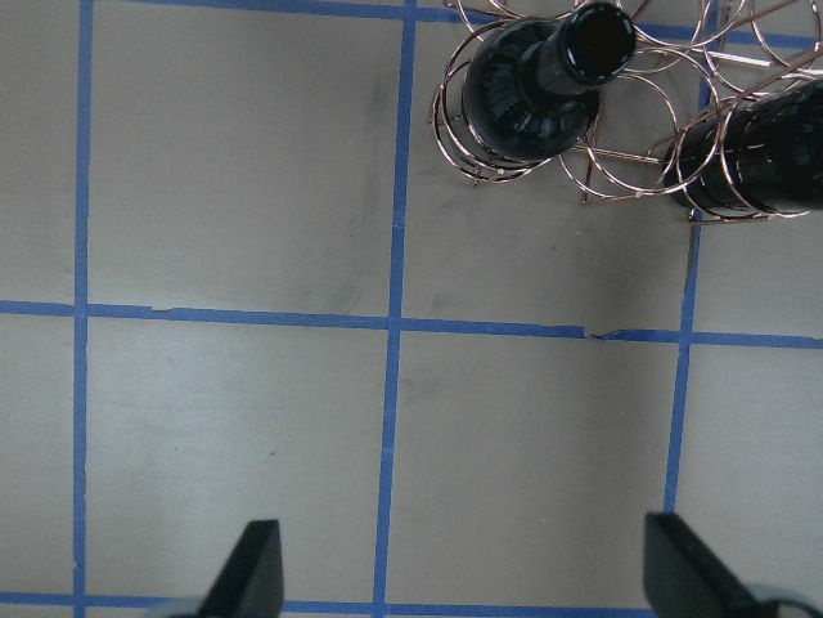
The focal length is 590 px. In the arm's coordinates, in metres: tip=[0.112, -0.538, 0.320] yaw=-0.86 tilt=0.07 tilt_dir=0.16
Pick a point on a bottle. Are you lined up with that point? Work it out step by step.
Bottle: at (535, 74)
Going straight down, the gripper lands at: (416, 369)
Offset right in the picture ≈ 0.046 m
Offset up in the picture ≈ 0.157 m
Picture right, in the arm's axes = (cos(yaw), sin(yaw)) = (cos(-0.86), sin(-0.86)) = (0.652, -0.758)
Picture up, in the arm's axes = (-sin(yaw), cos(yaw)) = (0.758, 0.652)
Move = offset right × picture right + offset up × picture up = 0.046 × (0.652, -0.758) + 0.157 × (0.758, 0.652) = (0.149, 0.067) m
Goal = tip + move = (0.112, -0.538) + (0.149, 0.067) = (0.261, -0.471) m
Length of the move = √(0.149² + 0.067²) = 0.163 m
Lined up (within 0.02 m)? 0.163 ≥ 0.02, so no
